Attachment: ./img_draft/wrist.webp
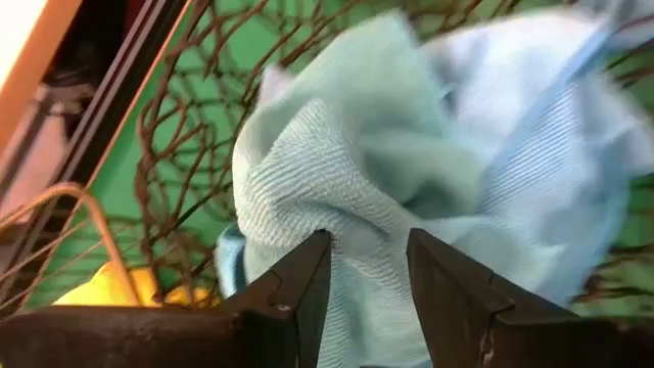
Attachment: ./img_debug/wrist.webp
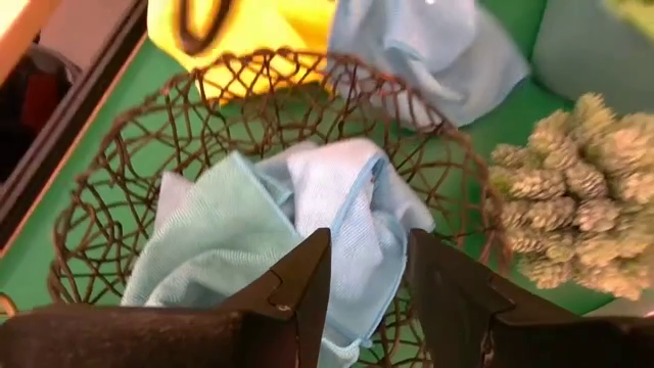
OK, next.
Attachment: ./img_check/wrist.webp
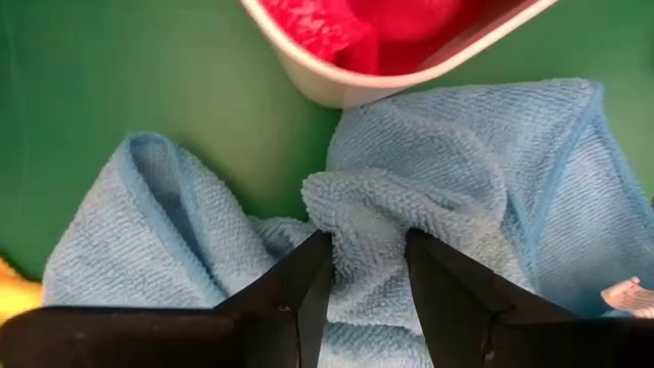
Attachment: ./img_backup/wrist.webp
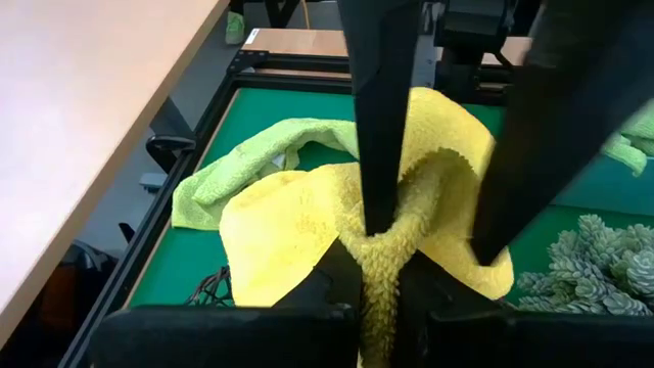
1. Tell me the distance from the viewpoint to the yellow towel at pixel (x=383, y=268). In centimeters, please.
7.7 cm
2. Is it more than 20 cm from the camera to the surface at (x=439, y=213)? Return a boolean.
false
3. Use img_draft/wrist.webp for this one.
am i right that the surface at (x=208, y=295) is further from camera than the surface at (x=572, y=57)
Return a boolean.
true
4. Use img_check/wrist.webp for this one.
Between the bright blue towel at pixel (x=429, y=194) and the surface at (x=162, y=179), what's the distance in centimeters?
10.0 cm
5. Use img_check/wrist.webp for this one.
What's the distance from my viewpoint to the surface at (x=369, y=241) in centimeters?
10.1 cm
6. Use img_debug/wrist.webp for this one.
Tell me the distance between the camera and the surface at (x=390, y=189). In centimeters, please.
27.8 cm
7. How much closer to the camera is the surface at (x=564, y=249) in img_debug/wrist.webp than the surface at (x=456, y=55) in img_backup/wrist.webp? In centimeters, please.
22.6 cm
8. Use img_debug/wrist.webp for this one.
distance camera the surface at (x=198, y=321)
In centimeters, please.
3.4 cm
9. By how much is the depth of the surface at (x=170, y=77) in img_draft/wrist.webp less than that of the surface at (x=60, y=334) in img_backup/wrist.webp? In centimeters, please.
54.4 cm
